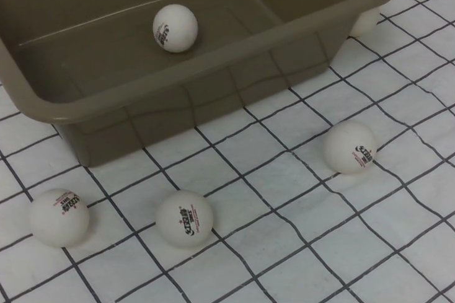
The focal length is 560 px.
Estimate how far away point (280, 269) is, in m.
0.39
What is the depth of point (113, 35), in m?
0.53
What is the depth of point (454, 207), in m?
0.43
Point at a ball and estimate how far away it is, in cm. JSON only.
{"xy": [59, 214], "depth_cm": 36.8}
